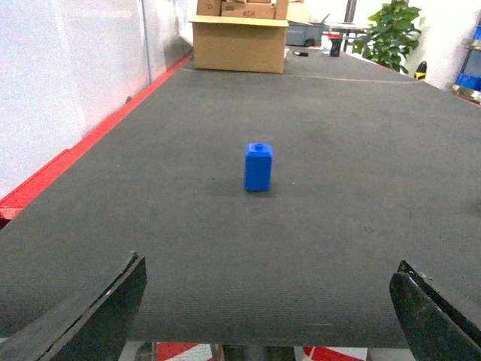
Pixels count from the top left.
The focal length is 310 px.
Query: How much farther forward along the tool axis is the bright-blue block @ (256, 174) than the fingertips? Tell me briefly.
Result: 39.4 cm more.
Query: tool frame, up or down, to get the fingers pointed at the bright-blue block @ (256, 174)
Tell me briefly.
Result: Shift down.
